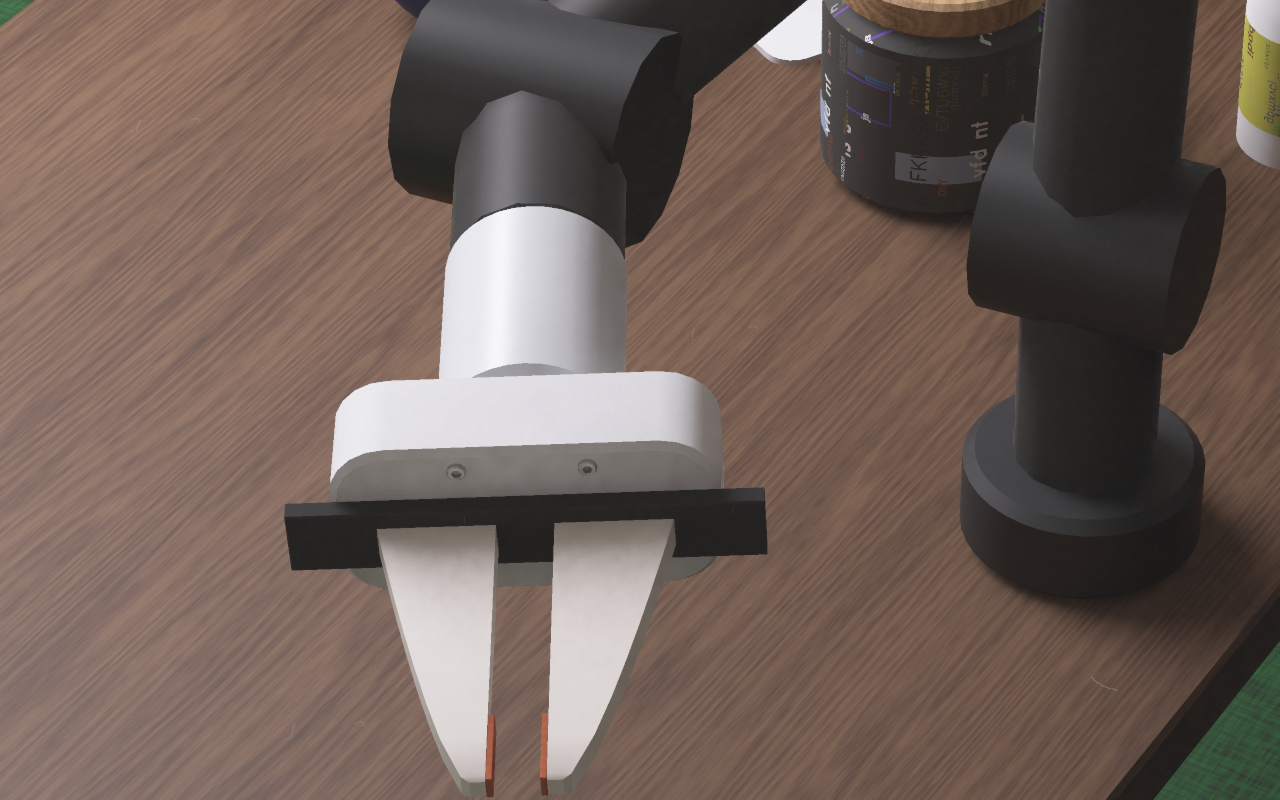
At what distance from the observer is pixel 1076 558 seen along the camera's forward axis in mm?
1652

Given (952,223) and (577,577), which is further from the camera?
(952,223)

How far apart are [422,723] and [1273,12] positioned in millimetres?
444

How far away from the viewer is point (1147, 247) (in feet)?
5.190

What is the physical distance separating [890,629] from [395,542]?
1.355 feet

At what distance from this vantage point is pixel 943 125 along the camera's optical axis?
180.6 cm

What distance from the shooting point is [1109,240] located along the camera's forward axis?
1586 mm

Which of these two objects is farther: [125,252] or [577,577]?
[125,252]

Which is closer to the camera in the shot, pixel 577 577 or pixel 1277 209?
pixel 577 577

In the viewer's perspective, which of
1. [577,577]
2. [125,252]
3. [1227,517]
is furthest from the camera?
[125,252]

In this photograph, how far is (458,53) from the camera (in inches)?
54.71

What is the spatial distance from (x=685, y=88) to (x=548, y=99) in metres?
0.052

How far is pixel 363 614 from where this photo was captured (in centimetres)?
166.5

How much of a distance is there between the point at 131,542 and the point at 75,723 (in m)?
0.093

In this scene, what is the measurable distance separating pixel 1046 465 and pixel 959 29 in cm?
20.4

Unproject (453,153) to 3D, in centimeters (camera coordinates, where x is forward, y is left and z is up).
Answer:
(139.2, 5.3, 7.0)

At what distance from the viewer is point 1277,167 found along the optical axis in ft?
6.104

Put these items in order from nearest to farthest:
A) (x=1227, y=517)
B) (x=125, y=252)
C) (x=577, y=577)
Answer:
(x=577, y=577)
(x=1227, y=517)
(x=125, y=252)

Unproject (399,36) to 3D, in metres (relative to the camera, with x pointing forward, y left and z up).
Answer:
(1.936, 0.095, 0.143)

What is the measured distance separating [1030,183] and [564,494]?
0.366 metres

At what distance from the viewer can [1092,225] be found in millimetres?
1588

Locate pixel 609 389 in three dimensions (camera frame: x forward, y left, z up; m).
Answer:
(1.282, 0.008, 0.003)

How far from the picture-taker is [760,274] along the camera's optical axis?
71.34 inches
